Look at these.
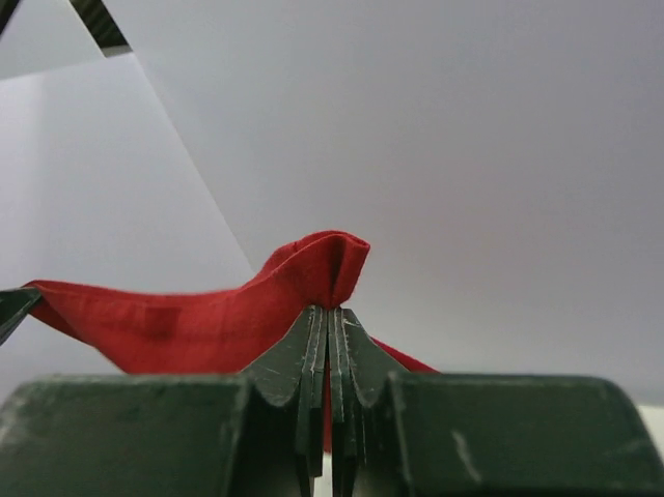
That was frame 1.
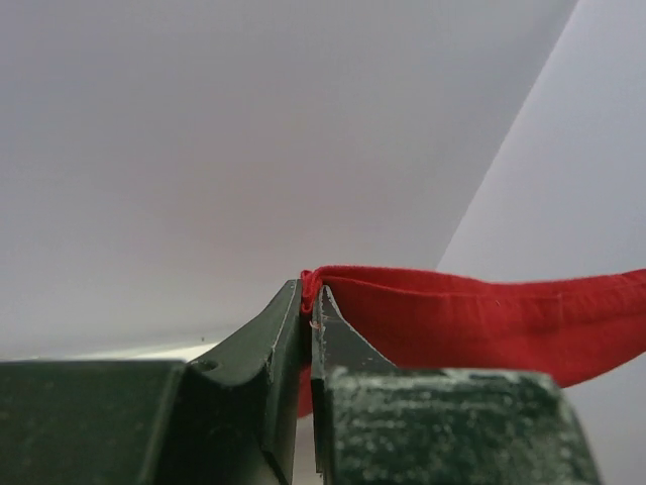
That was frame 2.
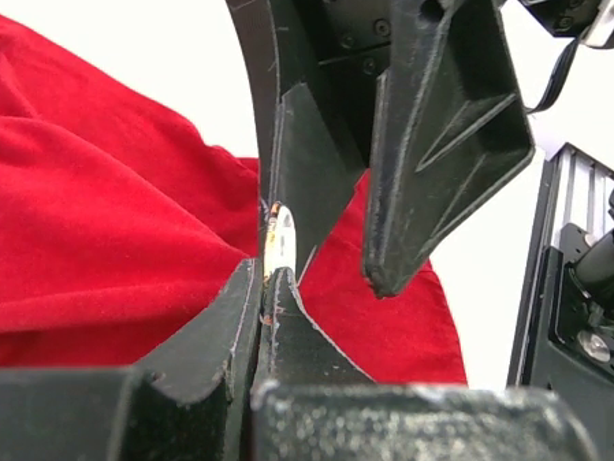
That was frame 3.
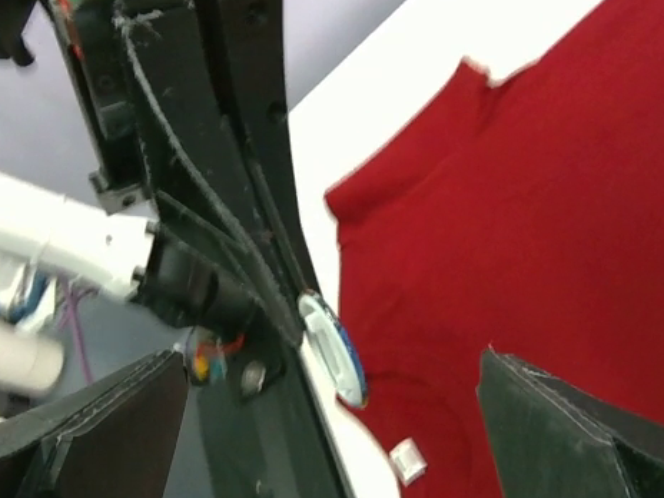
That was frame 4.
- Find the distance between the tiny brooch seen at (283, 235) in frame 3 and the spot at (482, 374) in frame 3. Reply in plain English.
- It's about 29 cm.
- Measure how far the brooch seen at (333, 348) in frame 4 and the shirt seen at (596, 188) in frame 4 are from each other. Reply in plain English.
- That's roughly 34 cm.
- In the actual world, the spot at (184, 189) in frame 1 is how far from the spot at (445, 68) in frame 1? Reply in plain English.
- About 66 cm apart.
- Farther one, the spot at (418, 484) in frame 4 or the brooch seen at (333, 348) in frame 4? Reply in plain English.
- That would be the spot at (418, 484) in frame 4.
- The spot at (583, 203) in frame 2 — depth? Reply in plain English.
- I'd say 82 cm.
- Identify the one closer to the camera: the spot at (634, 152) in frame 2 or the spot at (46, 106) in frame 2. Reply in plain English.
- The spot at (46, 106) in frame 2 is in front.
